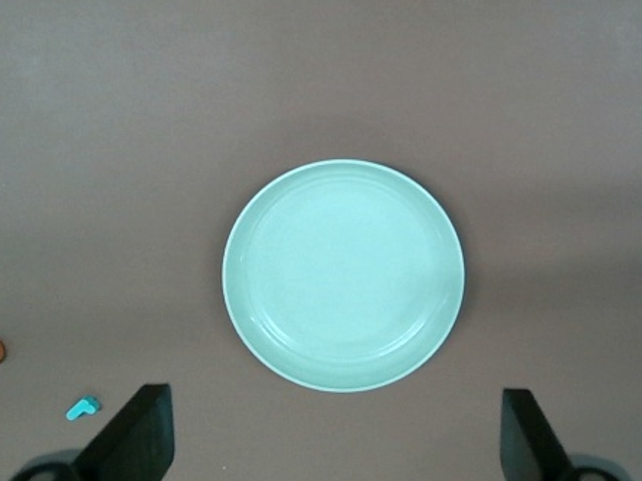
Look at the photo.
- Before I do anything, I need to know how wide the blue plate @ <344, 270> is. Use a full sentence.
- Measured across, the blue plate @ <344, 270> comes to 0.199 m.
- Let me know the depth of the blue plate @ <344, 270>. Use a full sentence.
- The distance between the lens and the blue plate @ <344, 270> is 0.480 m.
